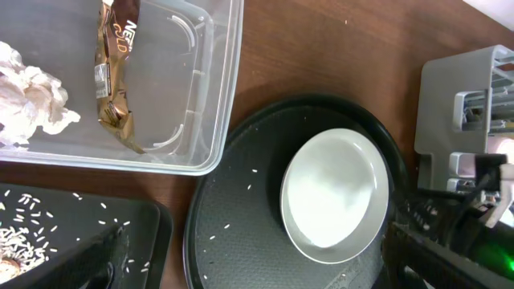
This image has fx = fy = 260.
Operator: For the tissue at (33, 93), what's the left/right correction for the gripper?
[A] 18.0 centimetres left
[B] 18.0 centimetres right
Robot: A
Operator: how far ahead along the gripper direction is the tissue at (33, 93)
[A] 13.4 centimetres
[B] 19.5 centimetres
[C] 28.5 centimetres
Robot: A
